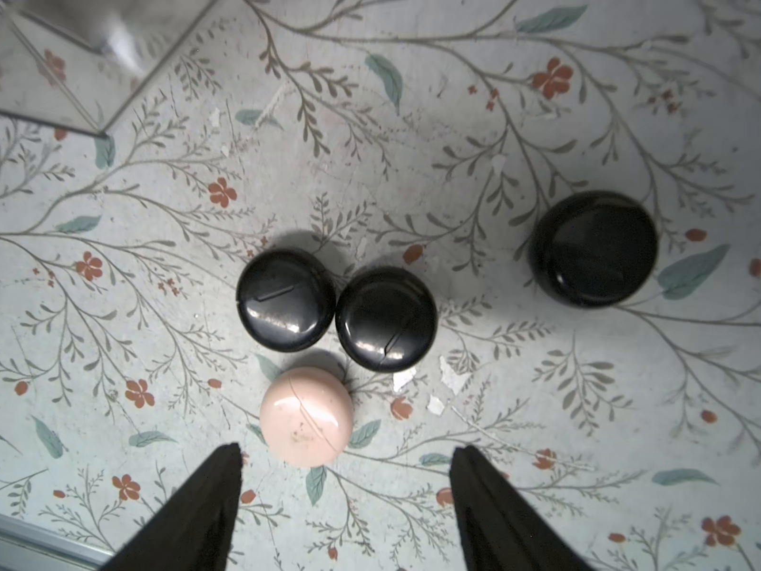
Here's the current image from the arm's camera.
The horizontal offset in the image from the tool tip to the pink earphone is 23 millimeters left.
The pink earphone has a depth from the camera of 160 millimeters.
